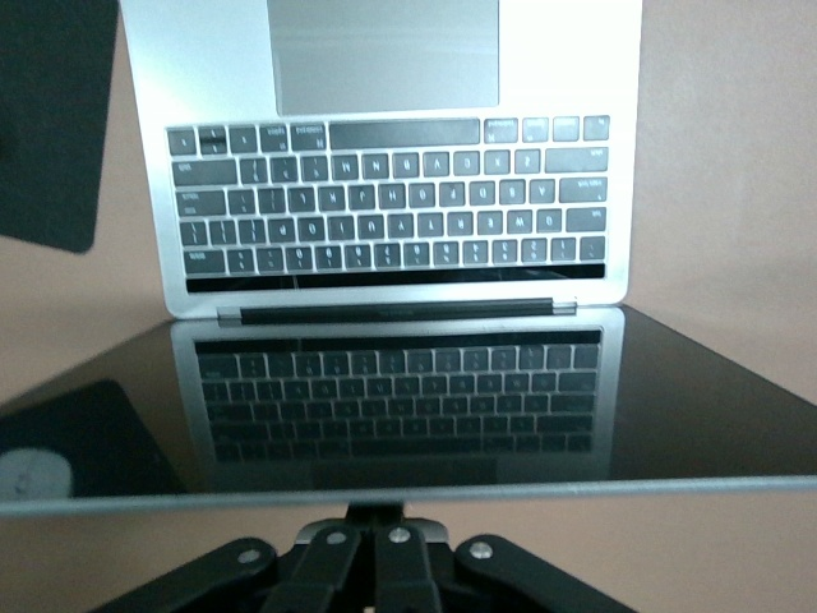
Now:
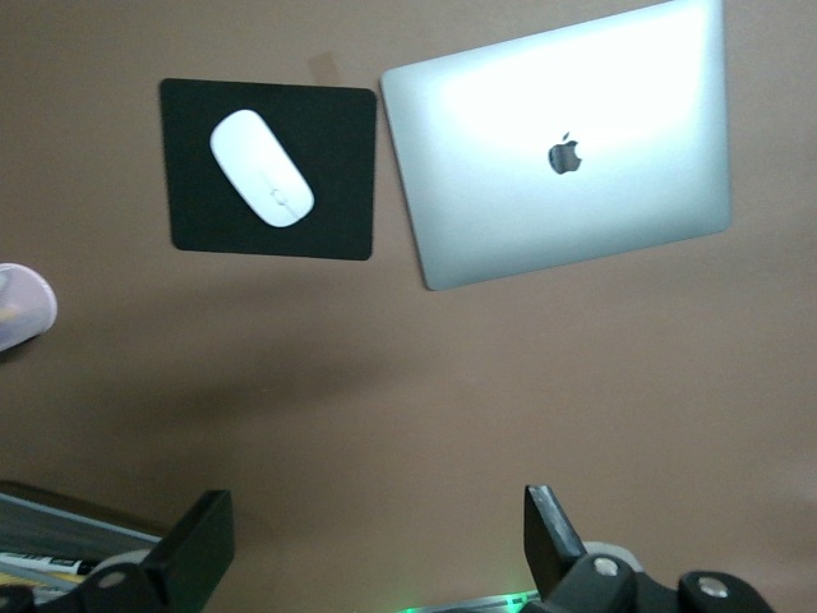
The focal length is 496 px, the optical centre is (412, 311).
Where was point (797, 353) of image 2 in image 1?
[700, 496]
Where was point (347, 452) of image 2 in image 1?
[28, 543]
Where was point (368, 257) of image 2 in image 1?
[86, 248]
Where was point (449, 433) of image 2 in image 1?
[189, 536]
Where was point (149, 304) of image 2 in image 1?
out of view
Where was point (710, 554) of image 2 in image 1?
out of view
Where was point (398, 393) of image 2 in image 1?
hidden
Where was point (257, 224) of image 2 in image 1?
out of view
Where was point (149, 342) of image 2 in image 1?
out of view
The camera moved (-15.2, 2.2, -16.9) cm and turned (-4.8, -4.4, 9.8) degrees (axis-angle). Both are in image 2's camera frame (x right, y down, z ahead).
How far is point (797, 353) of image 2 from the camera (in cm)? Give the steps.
Match in image 1: (700, 496)
Lens distortion: small
Corrected for the turn = (700, 496) rotated by (4.8, 4.4, -9.8) degrees = (771, 403)
Disparity in y = 403 - 353 = 50 px
Pixels from centre = 403 - 311 = 92 px
Depth = (focal length * move down - pixels from centre * move ahead) / disparity = (496 * 2.2 - 92 * (-16.9)) / 50 = (1091.2 - (-1554.8)) / 50 = 2646 / 50 = 52.9 cm
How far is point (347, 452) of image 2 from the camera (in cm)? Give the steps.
Match in image 1: (28, 543)
Lens distortion: small
Corrected for the turn = (28, 543) rotated by (4.8, 4.4, -9.8) degrees = (135, 537)
Disparity in x = 135 - 347 = -212 px
Pixels from centre = 135 - 412 = -277 px
Depth = (focal length * move right - pixels from centre * move ahead) / disparity = (496 * (-15.2) - (-277) * (-16.9)) / (-212) = (-7539.2 - 4681.3) / (-212) = -12220.5 / (-212) = 57.6 cm
